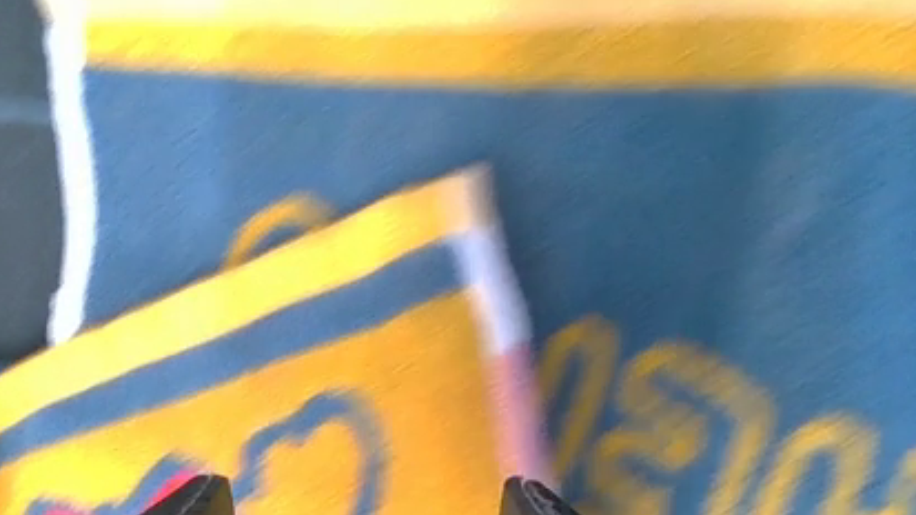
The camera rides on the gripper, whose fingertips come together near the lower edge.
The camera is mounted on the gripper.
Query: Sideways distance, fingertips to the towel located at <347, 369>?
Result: 0.4 centimetres left
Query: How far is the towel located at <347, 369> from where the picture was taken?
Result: 19.6 centimetres
